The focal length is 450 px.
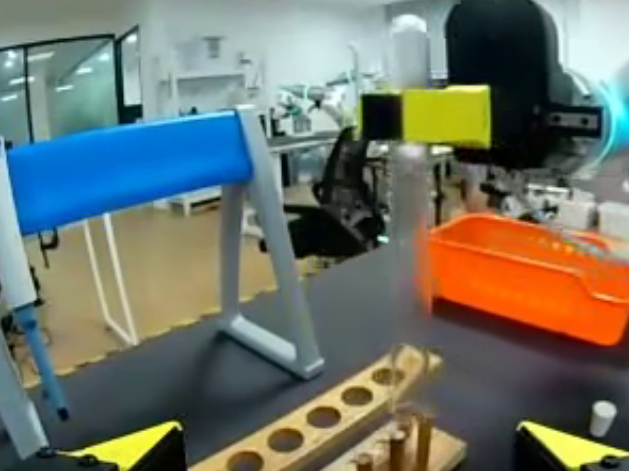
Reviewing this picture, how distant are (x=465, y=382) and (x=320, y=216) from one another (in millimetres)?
1382

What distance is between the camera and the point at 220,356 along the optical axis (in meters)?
0.503

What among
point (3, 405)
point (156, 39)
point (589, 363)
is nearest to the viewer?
point (3, 405)

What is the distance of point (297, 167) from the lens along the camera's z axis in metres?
5.563

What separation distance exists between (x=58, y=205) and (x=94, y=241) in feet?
13.269

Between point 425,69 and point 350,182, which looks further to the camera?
point 350,182

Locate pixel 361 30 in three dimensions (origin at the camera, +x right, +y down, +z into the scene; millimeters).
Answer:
(632, -2964, 6047)

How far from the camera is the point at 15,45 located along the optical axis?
14.092 feet

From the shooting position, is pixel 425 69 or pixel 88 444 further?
pixel 88 444

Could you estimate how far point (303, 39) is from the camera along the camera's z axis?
17.821 ft

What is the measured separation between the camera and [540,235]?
1.968 ft

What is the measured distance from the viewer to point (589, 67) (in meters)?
4.145

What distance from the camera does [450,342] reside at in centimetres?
49.8

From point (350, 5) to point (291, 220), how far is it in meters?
5.084

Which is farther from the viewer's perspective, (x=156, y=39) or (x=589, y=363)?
(x=156, y=39)

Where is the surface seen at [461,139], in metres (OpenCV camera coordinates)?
(0.059, -0.040, 0.174)

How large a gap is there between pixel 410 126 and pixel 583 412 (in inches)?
13.58

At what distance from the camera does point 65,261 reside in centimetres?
341.7

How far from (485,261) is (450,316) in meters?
0.084

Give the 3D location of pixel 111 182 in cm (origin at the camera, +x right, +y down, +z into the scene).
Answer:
(-16.3, -4.5, 33.9)

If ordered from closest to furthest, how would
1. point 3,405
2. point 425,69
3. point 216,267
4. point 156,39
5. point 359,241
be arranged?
point 425,69 < point 3,405 < point 359,241 < point 216,267 < point 156,39

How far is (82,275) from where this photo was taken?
3042 millimetres

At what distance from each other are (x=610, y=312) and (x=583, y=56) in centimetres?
505.7
